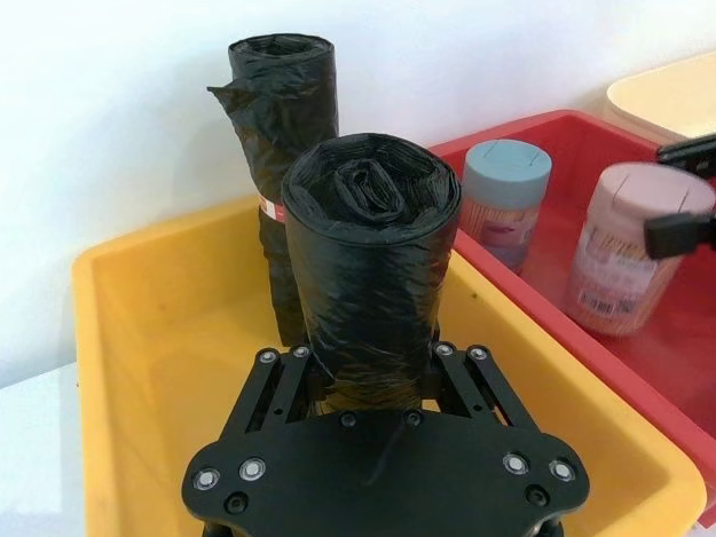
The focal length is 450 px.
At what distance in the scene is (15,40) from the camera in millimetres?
186

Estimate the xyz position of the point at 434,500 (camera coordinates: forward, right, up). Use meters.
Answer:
(0.095, 0.016, -0.049)

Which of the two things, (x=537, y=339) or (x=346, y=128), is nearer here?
(x=537, y=339)

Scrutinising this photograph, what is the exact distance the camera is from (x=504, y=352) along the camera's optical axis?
20.0 cm

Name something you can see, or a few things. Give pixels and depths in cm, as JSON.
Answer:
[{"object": "yellow bin", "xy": [163, 336], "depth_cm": 28.6}]

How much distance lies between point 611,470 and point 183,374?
21.9cm

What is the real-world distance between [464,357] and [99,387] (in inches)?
5.73

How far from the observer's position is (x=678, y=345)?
0.263m

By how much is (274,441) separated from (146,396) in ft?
0.556

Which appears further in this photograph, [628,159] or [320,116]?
[628,159]

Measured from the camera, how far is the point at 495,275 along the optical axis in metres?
0.218

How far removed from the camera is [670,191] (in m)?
0.198

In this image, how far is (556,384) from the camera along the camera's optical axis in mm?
177

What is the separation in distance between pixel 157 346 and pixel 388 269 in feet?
0.728

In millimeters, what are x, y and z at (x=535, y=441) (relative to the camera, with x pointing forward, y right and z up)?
(108, 43, -42)

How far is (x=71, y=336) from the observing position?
0.281 m

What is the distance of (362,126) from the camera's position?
0.290 m

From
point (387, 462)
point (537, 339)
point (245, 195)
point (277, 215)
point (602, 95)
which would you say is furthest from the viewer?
point (602, 95)
